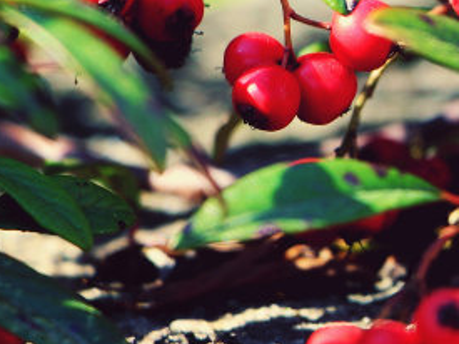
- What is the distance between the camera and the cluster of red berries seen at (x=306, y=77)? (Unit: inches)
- 5.7 in
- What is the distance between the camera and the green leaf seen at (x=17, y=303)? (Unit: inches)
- 5.1 in
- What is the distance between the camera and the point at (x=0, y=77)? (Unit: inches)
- 4.5 in
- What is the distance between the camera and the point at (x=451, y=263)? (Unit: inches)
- 6.6 in
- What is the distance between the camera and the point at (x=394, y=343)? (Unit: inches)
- 4.9 in
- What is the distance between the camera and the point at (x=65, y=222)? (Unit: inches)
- 5.5 in
